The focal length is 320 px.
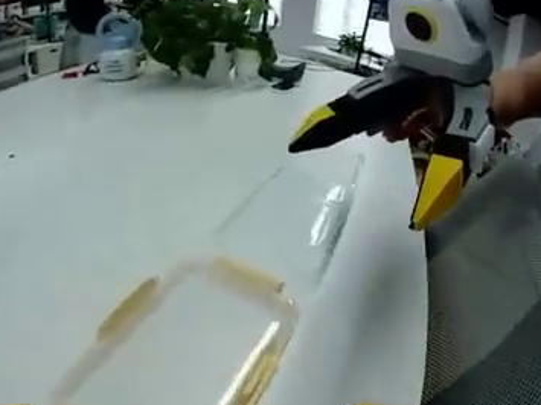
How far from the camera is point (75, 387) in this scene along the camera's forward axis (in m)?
0.150

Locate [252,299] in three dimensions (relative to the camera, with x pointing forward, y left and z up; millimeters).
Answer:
(248, 14, -76)

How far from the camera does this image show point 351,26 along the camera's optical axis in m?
5.030

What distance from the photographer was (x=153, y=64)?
100.1 centimetres

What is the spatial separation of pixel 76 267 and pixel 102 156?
22.6cm

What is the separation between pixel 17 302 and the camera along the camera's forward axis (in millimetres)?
187

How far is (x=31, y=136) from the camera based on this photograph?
1.473ft

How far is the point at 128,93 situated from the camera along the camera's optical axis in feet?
2.297

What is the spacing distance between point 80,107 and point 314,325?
2.121ft

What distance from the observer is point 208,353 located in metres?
0.197

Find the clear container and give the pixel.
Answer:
[176,378]

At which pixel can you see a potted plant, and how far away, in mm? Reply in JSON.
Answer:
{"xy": [206, 29], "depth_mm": 704}

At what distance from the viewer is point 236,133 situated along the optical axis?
54.9 centimetres

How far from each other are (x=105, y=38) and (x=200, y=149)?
0.607 meters

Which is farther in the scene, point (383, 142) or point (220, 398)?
point (383, 142)

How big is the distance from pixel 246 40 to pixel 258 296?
29.07 inches

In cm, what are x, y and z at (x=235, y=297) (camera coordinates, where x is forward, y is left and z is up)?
(24.6, 2.7, -7.5)

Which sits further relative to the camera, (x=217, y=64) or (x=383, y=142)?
(x=217, y=64)

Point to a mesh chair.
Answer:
(526, 332)

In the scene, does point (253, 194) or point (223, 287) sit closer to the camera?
point (223, 287)
